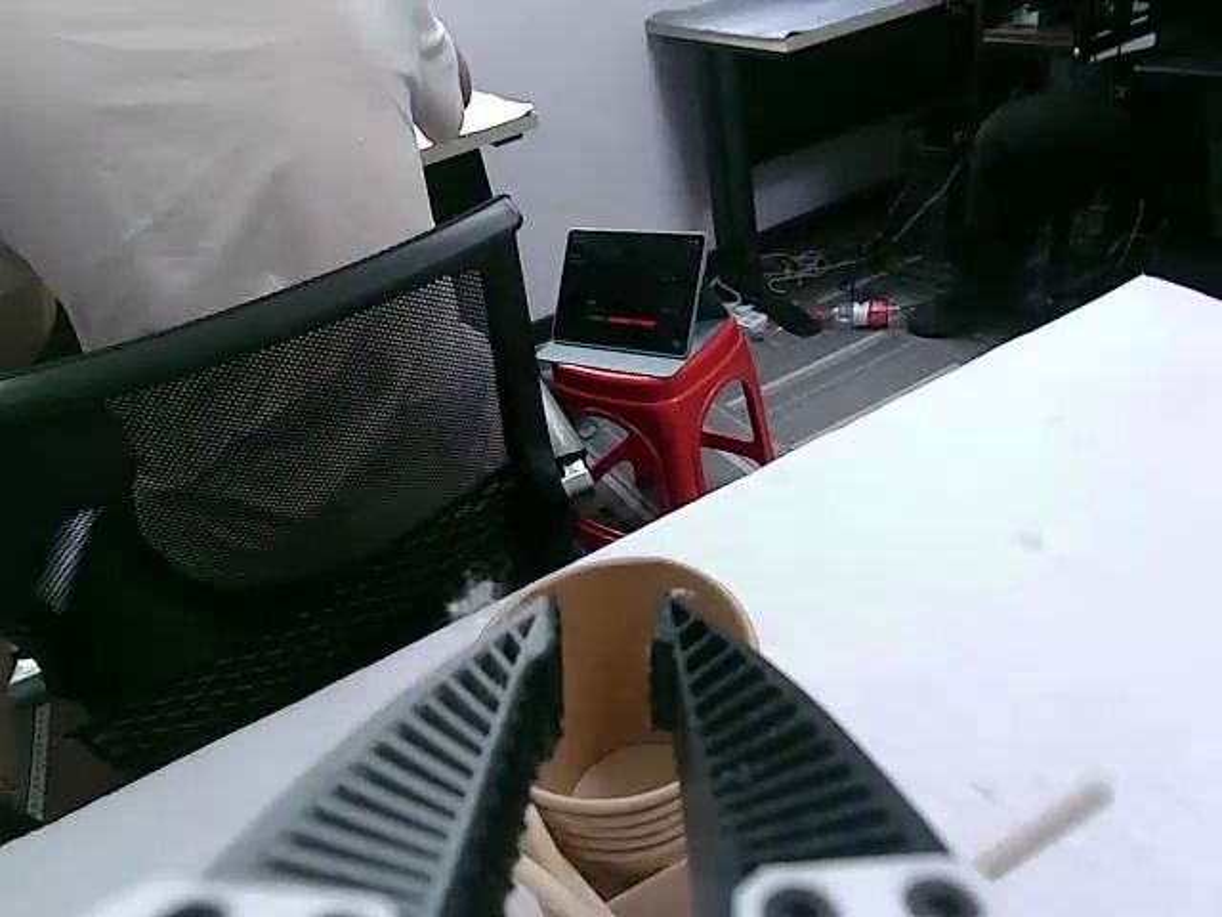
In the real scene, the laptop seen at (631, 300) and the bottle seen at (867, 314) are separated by 3 feet, point to point.
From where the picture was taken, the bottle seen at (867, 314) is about 7 feet away.
